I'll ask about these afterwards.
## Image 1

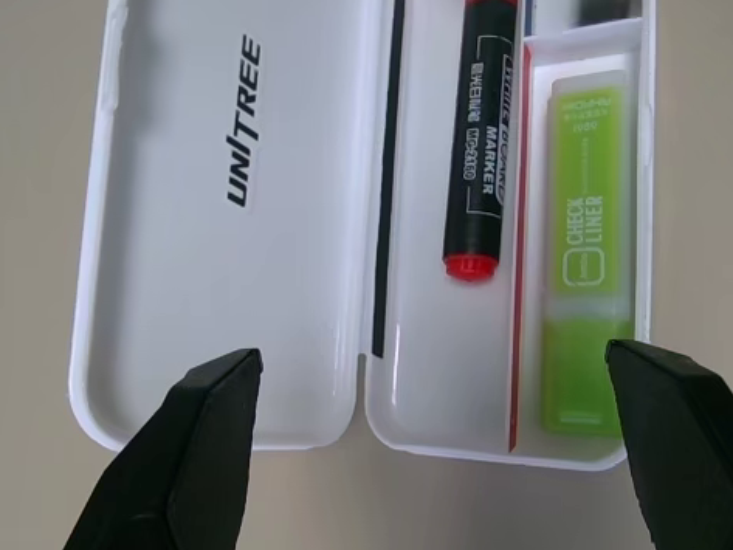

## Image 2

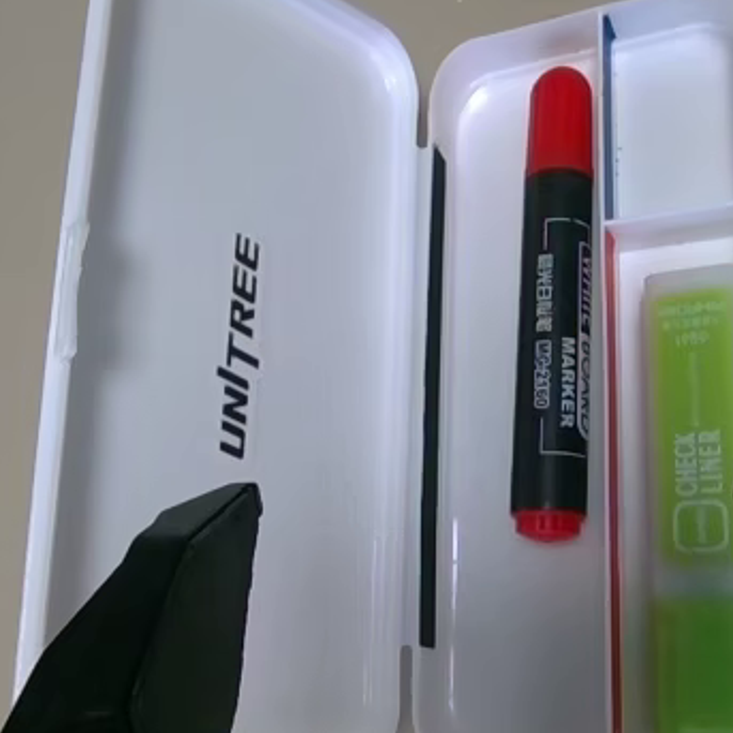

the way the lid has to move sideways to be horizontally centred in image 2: right.
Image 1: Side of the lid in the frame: left.
